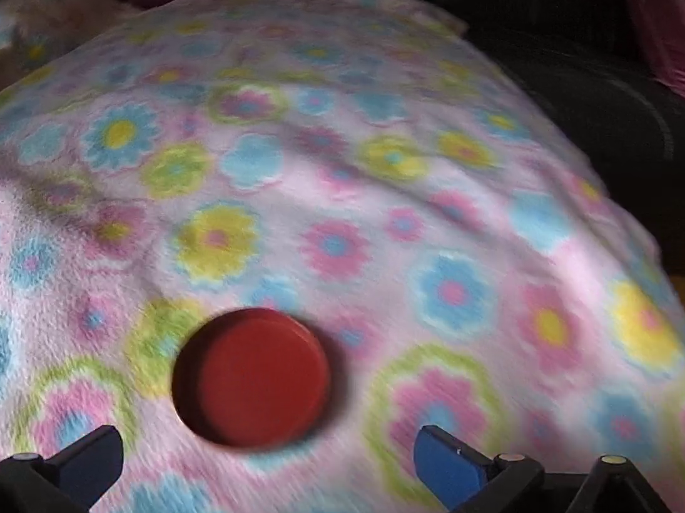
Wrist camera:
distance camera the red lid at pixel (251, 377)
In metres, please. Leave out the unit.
0.227
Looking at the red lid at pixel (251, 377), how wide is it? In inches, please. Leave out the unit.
3.0
